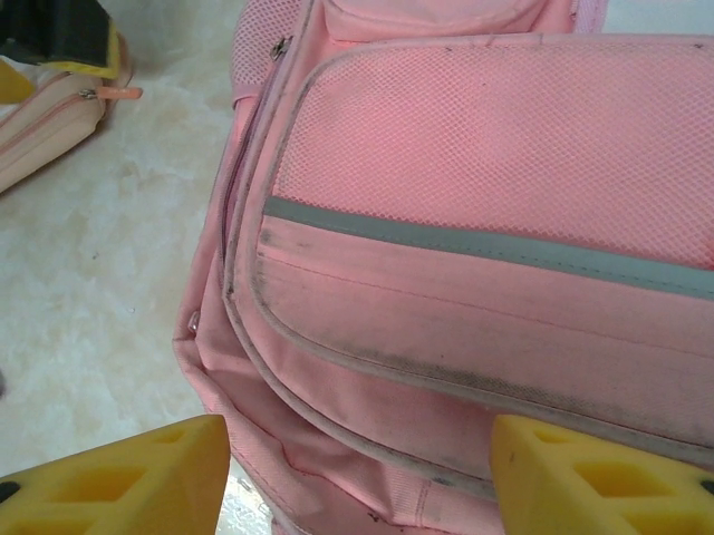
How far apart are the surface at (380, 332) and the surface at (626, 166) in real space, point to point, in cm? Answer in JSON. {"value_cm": 10.2}
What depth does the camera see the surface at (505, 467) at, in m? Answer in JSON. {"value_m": 0.084}
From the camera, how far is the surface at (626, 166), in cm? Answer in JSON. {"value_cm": 14.7}
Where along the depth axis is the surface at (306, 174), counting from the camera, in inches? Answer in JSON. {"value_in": 7.7}
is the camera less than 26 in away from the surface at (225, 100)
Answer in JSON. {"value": true}
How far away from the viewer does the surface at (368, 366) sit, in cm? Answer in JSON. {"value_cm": 16.0}
